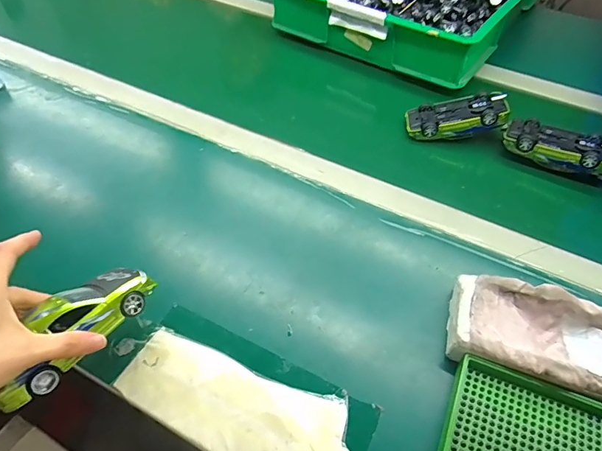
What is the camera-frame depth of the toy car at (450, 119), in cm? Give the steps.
Edge pixels: (405, 128), (509, 106)
Actual span across the line of sight ≈ 14.6 cm
Span in pixels = √((509 − 405)² + (128 − 106)²) = 106 px
Focal length ≈ 420 px
Depth = focal length × actual span ÷ span in pixels = 420 × 14.6 ÷ 106 = 57.8 cm
